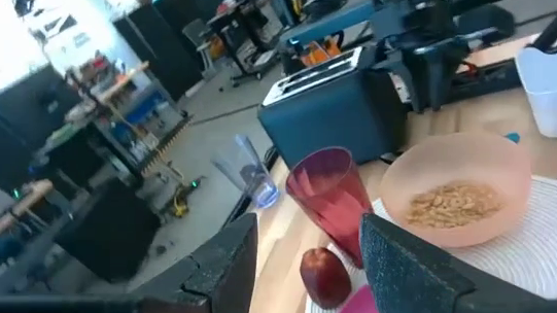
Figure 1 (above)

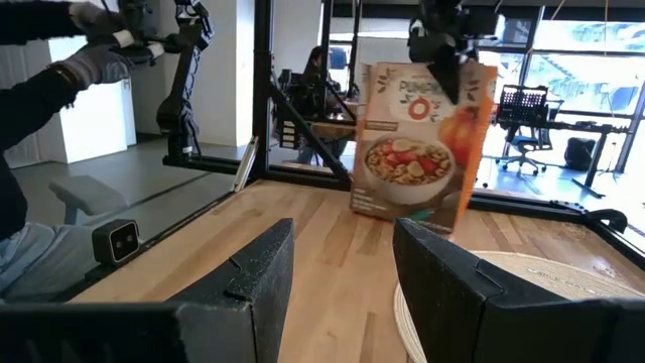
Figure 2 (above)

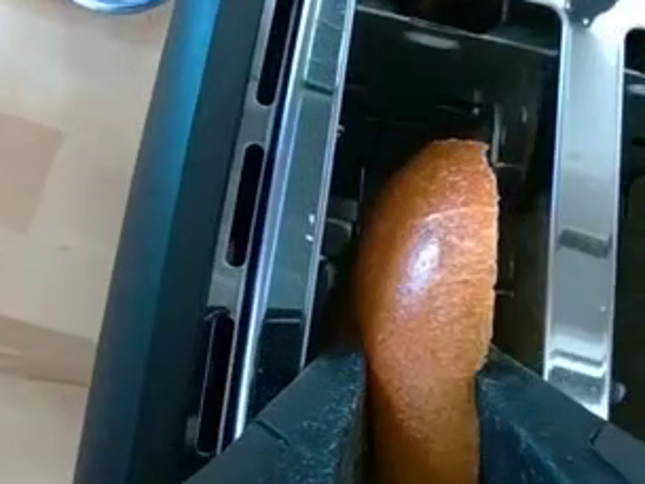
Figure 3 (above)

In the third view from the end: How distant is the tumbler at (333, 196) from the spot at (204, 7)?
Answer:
About 5.08 m
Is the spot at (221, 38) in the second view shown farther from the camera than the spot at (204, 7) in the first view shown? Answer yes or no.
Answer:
No
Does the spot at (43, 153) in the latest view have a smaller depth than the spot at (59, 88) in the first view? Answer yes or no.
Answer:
Yes
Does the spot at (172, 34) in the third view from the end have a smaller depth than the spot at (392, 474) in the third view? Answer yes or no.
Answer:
No
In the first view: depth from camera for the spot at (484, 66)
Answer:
About 0.64 m
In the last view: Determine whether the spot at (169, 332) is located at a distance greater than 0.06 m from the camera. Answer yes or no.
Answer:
Yes
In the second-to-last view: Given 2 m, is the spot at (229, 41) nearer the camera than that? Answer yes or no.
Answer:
No
